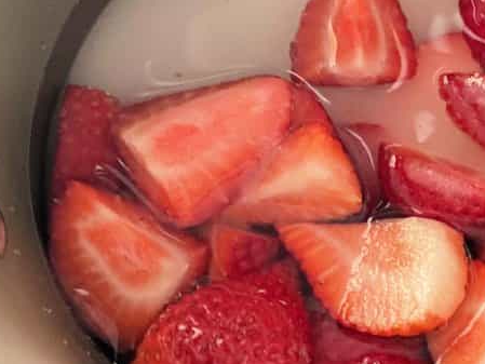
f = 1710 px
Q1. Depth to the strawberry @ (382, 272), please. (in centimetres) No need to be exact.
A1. About 35 centimetres from the camera.

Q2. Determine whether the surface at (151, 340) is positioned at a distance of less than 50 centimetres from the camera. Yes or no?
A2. yes

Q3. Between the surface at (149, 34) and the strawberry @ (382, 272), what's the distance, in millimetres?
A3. Estimated: 85 millimetres.

